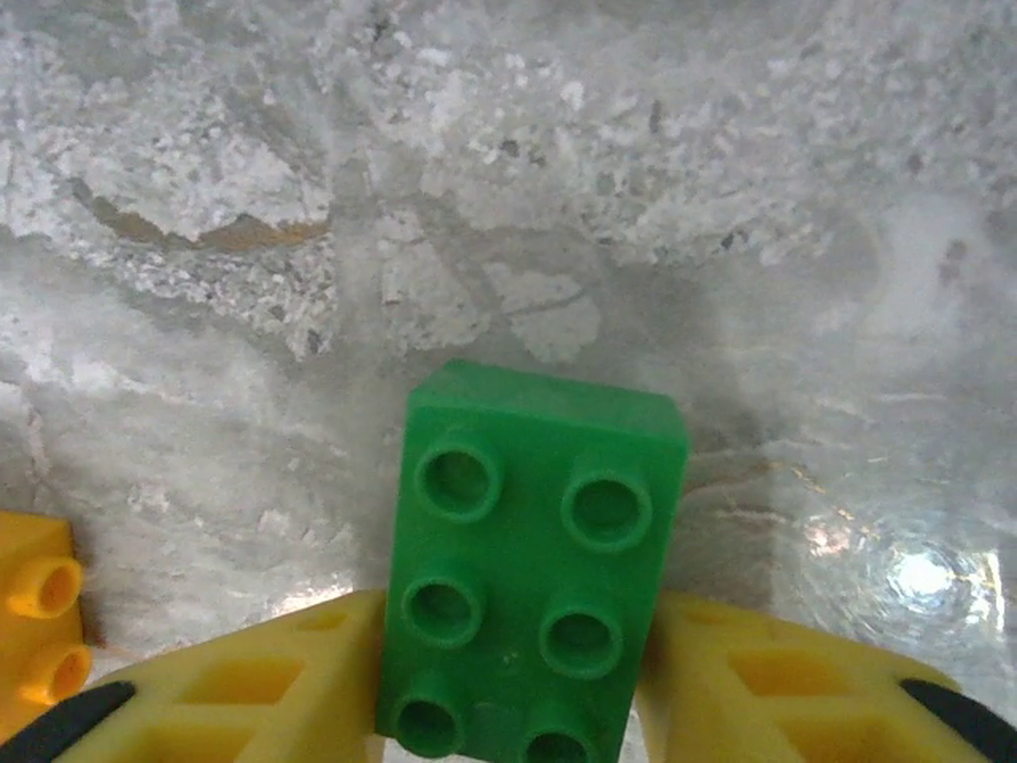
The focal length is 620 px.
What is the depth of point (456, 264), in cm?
8.5
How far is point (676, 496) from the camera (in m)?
0.068
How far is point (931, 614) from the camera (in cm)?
8.6
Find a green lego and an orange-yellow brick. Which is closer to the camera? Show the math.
Green lego: at (542, 480), depth ≈ 7.0 cm
Orange-yellow brick: at (43, 655), depth ≈ 9.9 cm
Comparison: 7.0 < 9.9
Closer to the camera: green lego
